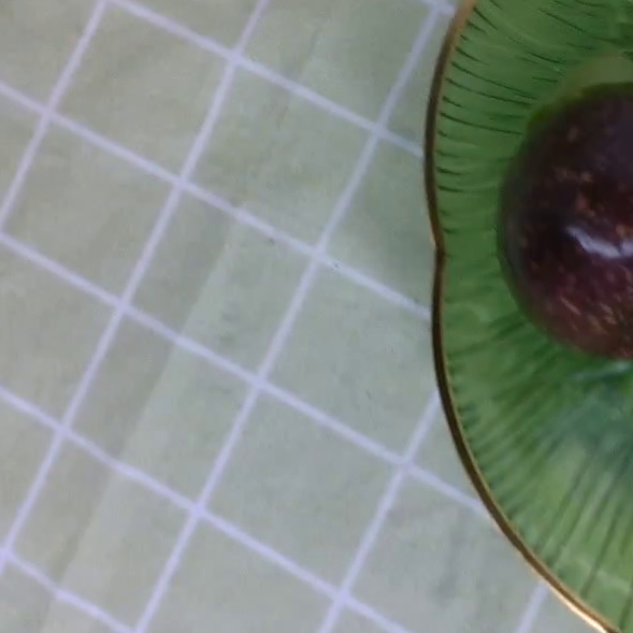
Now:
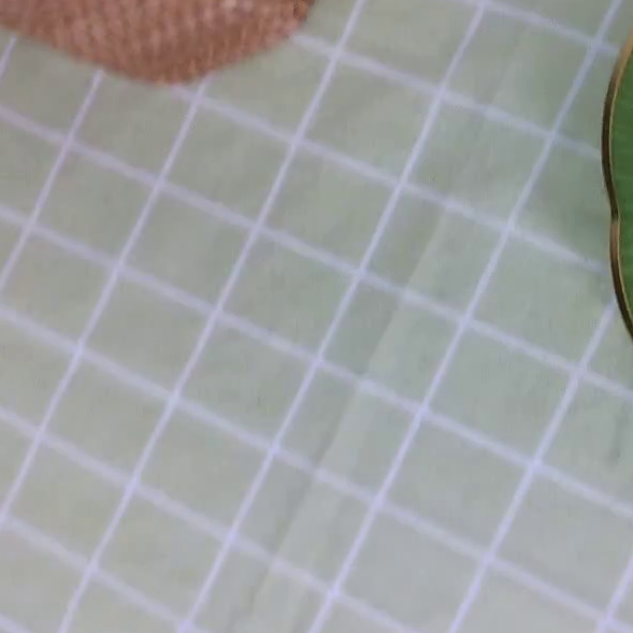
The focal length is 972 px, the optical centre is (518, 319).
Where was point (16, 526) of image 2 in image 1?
out of view
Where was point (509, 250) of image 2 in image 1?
[318, 287]
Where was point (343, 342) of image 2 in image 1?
[101, 401]
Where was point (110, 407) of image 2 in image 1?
out of view
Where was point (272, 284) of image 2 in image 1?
[13, 320]
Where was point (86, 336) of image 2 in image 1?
out of view
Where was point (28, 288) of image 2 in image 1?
out of view
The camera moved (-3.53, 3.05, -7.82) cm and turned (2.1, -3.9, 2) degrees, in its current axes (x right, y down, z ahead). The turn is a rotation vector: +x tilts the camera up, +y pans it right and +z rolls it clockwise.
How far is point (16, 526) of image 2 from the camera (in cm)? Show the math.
In image 1: out of view, so can't triangulate
Depth ≈ 40.4 cm
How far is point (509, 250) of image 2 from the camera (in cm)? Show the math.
In image 1: (318, 287)
Lens distortion: small
Without the rotation = (318, 287) rotated by (-2.1, 3.9, -2) degrees = (386, 329)
Shift in x = 386 - 509 = -123 px
Pixels from centre = 386 - 518 = -132 px
Depth = (focal length * move right - pixels from centre * move ahead) / shift = (972 * (-3.53) - (-132) * (-7.82)) / (-123) = (-3431.16 - 1032.24) / (-123) = -4463.4 / (-123) = 36.3 cm
